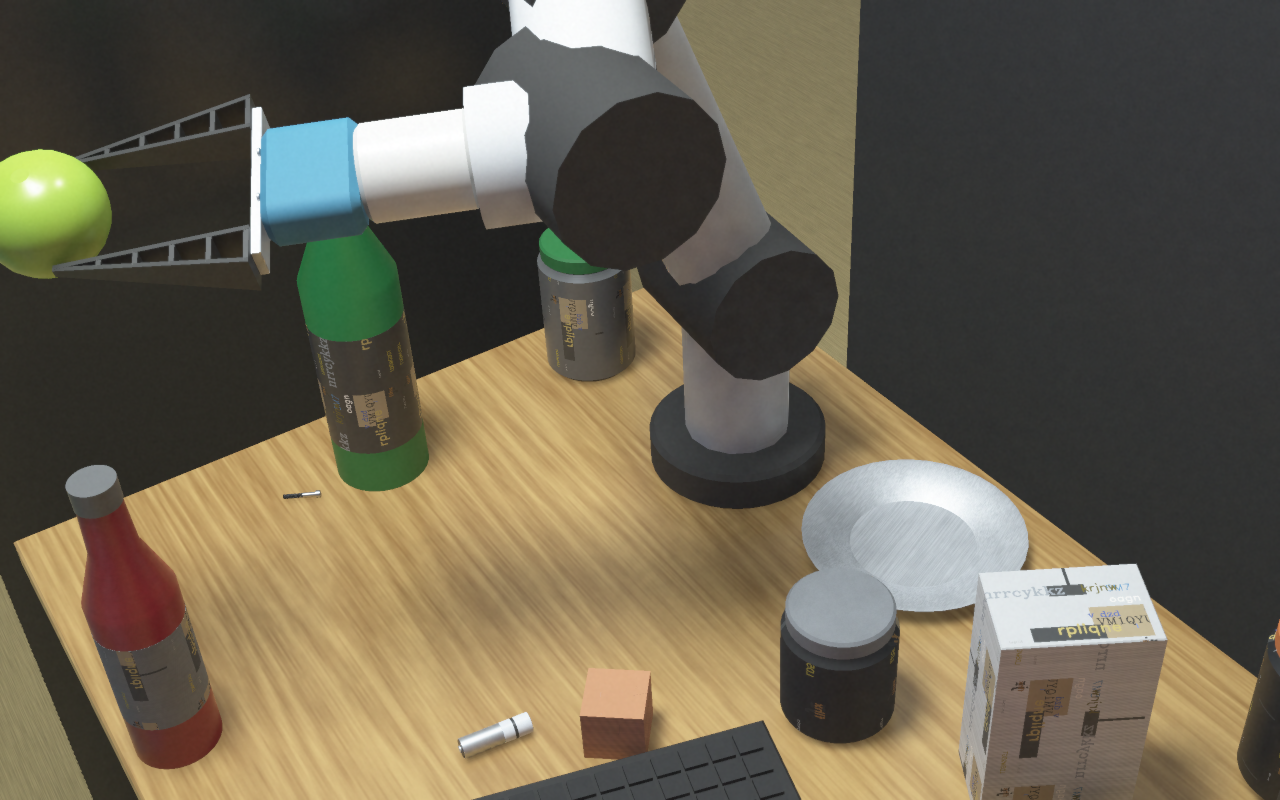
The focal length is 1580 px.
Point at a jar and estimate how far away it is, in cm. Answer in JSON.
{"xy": [584, 314], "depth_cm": 133.5}
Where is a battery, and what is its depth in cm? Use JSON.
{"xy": [495, 735], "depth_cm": 105.9}
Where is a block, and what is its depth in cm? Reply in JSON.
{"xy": [616, 713], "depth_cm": 103.0}
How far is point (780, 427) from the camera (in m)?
1.250
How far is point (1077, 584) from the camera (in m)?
0.931
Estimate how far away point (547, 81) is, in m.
0.881
